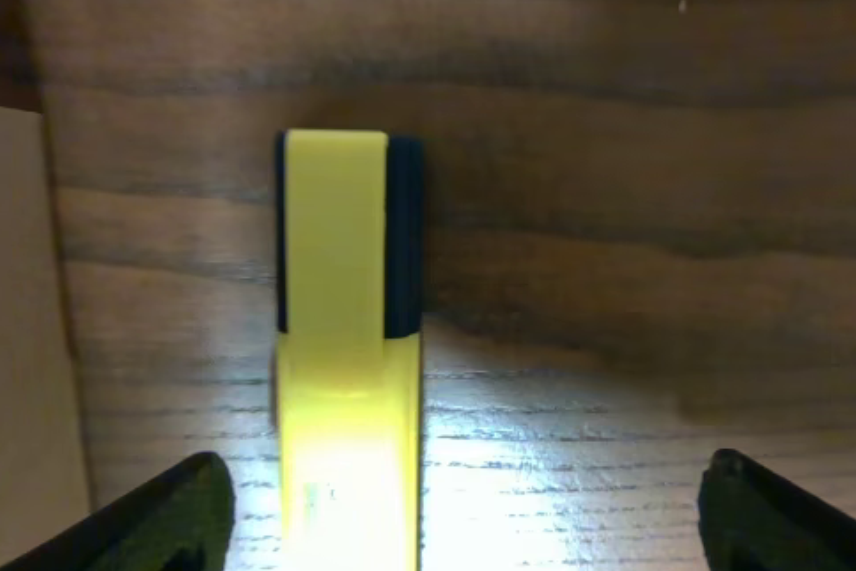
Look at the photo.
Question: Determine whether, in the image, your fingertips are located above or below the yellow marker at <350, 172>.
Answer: In the image, the fingertips are below the yellow marker at <350, 172>.

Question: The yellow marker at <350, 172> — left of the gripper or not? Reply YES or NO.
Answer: YES

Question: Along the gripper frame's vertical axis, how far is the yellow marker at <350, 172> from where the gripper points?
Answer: It's 51 millimeters up.

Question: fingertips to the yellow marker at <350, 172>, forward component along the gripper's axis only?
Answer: Around 14 millimeters to go.

